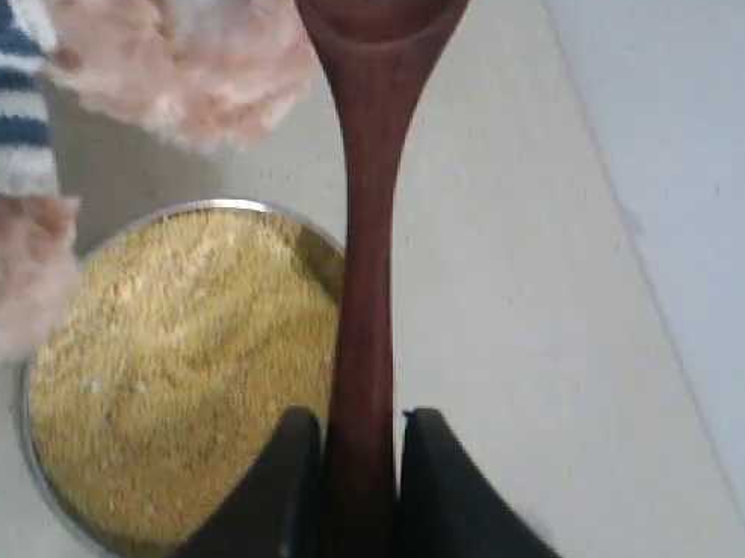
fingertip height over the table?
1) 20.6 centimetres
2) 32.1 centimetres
1)
